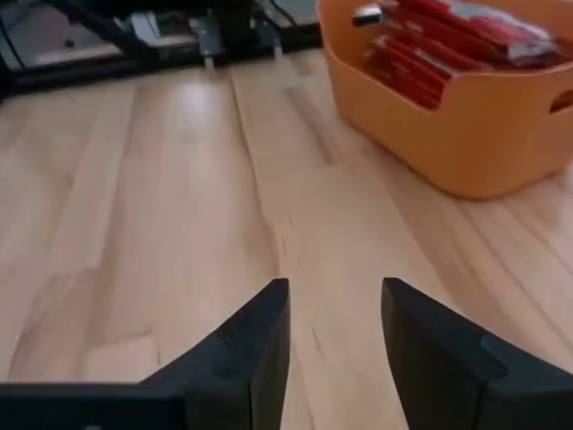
camera-to-pixel 188,61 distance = 25.7 inches
pixel 315,158 / pixel 188,61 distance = 13.3 inches
Distance (pixel 569,128, pixel 236,197) = 11.1 inches
real distance pixel 569,172 to pixel 136,205 = 15.7 inches
